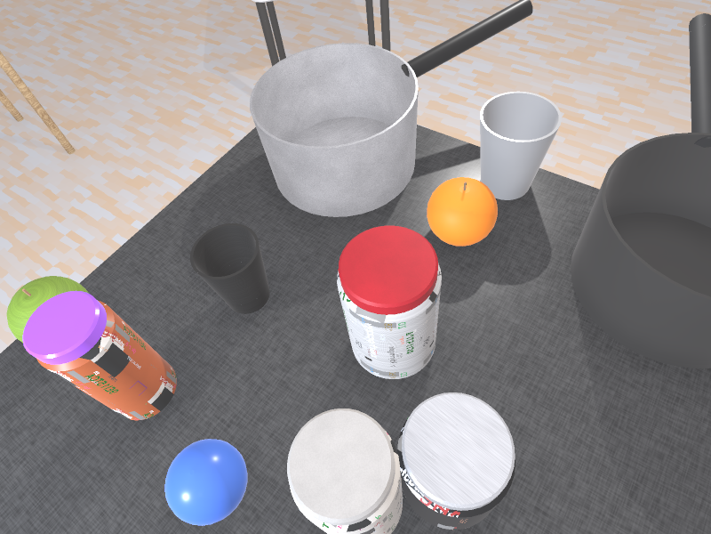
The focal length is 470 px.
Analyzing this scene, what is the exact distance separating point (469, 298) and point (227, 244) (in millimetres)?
268

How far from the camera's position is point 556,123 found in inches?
20.29

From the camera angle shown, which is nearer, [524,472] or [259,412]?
[524,472]

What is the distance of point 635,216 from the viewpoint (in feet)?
1.803

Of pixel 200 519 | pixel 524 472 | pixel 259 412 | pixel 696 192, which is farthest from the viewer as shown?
pixel 696 192

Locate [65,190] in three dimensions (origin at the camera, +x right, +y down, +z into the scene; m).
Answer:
(-1.027, -0.269, 1.676)

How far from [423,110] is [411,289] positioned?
4.948 ft

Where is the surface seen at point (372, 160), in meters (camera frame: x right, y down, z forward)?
(0.019, -0.119, 0.531)

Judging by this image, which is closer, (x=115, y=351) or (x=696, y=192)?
(x=115, y=351)

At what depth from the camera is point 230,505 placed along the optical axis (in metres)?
0.382

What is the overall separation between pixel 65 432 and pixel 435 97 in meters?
1.634

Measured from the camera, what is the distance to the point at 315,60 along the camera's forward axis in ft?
2.056

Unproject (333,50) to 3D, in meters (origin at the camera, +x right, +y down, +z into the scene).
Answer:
(-0.029, -0.283, 0.620)

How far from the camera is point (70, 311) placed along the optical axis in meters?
0.371

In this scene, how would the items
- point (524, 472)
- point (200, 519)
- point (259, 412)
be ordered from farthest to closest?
point (259, 412) → point (524, 472) → point (200, 519)

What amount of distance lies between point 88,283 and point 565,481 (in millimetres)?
558

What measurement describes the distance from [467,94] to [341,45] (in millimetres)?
1276

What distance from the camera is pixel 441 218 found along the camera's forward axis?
0.512 meters

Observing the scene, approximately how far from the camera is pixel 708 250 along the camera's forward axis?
1.688 ft

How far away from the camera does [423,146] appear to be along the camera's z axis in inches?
25.87

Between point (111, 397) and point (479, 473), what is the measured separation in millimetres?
313

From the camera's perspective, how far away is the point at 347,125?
69.3cm

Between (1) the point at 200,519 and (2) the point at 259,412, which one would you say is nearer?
(1) the point at 200,519
